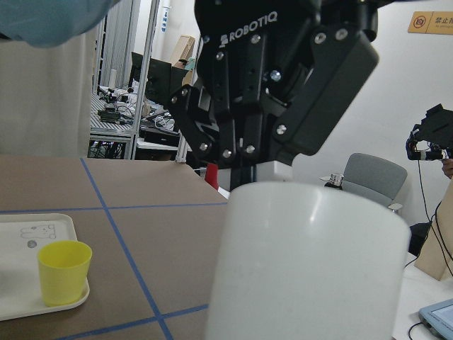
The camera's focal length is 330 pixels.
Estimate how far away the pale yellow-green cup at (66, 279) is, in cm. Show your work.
Physical span ≈ 9.8 cm
Opposite edges: (63, 240), (69, 303)
Apparent span = √((69 - 63)² + (303 - 240)²) = 63 px
Distance = focal length · physical span / apparent span = 330 · 9.8 / 63 = 51.3 cm
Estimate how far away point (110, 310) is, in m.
0.53
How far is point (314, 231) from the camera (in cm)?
11.7
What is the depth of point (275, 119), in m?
0.17
